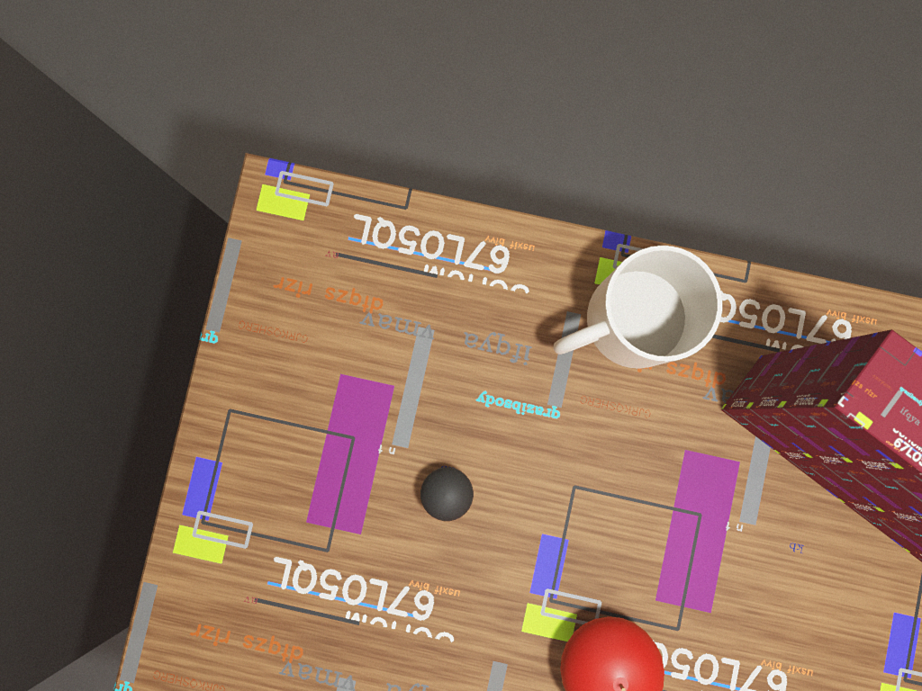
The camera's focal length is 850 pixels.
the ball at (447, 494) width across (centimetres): 3.8
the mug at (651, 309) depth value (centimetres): 66.2
